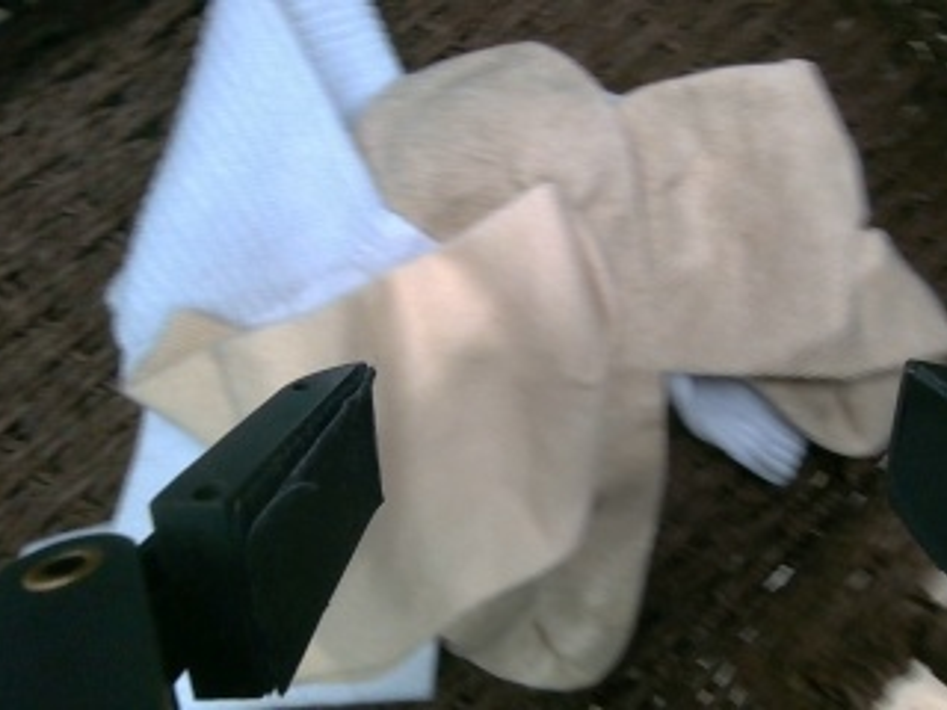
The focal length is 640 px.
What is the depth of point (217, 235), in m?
0.145
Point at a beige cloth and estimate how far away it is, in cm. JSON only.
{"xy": [646, 217], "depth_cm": 16.5}
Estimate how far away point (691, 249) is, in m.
0.175
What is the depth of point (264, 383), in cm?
12.9
